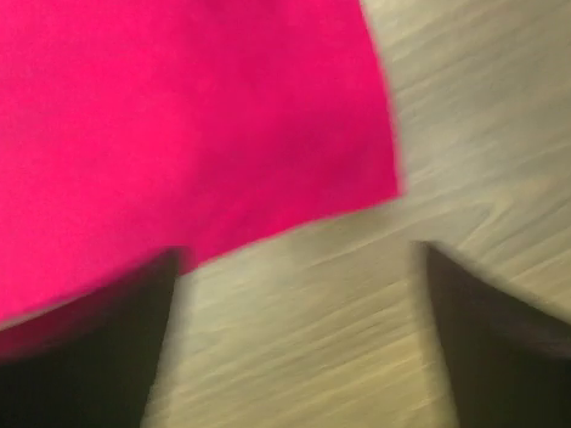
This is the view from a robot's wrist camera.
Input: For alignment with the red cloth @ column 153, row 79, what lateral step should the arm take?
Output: left 0.069 meters
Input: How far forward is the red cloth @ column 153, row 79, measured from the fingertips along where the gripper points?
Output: roughly 0.100 meters
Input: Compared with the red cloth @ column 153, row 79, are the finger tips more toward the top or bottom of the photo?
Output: bottom
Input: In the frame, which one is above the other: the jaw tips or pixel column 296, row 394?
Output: the jaw tips
